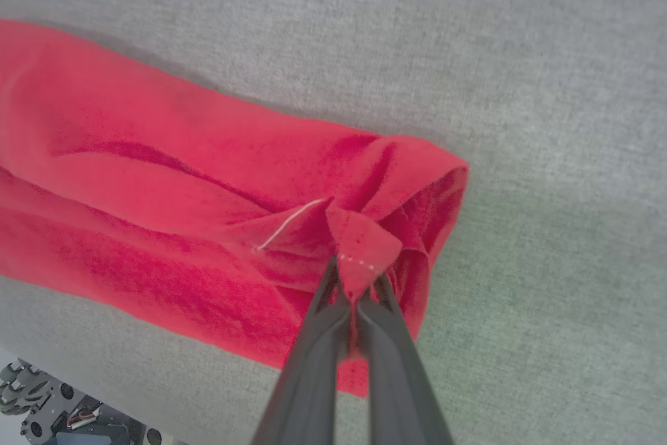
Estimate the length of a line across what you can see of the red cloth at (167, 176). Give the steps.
True span ≈ 11.5 cm
Opposite edges: (127, 312), (195, 85)
Span in pixels = √((195 − 127)² + (312 − 85)²) = 237 px
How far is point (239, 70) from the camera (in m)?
0.146
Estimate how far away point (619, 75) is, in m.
0.120
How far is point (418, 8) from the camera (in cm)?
13.1
